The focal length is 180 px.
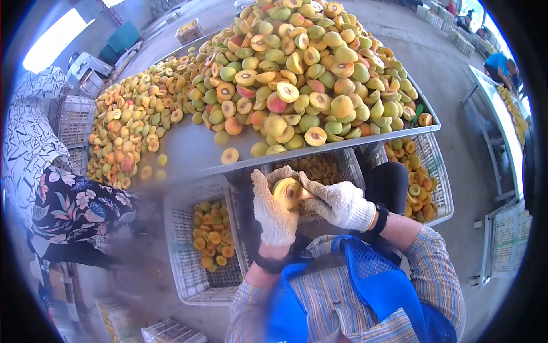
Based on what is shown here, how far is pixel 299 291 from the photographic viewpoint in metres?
0.253

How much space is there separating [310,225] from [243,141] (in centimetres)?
51.9

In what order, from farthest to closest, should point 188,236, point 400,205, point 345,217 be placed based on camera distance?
point 188,236, point 400,205, point 345,217

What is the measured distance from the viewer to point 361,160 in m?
0.779

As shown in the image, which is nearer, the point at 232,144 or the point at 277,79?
the point at 277,79

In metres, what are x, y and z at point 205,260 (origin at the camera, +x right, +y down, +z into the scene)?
(-0.335, 0.477, 0.796)

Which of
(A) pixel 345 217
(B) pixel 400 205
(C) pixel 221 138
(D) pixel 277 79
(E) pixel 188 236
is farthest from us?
(E) pixel 188 236

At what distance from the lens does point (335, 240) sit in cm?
40.5

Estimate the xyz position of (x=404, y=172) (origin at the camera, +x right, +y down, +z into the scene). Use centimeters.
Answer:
(40.1, 0.9, 40.5)

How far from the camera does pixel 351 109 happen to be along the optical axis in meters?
0.414

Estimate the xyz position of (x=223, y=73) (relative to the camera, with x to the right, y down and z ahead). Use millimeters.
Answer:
(-154, -329, 522)

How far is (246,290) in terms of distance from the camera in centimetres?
28.8

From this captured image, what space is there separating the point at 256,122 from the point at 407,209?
2.548ft

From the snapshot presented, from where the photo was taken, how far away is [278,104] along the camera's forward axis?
1.550ft

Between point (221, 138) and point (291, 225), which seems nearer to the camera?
point (291, 225)

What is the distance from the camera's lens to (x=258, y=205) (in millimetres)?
296

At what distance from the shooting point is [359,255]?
26.5 cm

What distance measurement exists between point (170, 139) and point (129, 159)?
0.248 m

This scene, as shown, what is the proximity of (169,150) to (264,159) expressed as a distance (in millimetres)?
443

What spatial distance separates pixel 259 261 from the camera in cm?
30.1

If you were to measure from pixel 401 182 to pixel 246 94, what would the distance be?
21.32 inches

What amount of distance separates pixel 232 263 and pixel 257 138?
2.150 feet

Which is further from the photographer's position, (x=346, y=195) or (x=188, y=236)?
(x=188, y=236)
